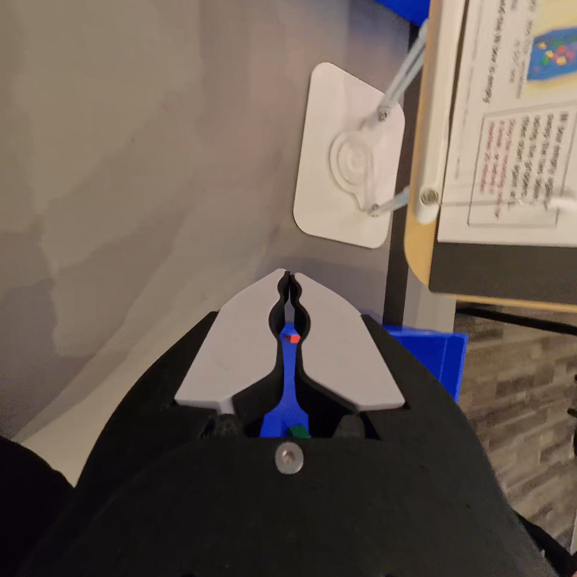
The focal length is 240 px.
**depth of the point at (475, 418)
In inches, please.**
around 79.0 in

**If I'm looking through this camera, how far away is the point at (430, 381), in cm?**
around 7.1 cm

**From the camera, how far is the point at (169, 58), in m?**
around 0.257 m

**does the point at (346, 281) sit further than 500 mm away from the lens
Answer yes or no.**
no

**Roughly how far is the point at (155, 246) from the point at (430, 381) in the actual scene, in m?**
around 0.286 m

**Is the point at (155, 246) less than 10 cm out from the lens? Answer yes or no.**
no

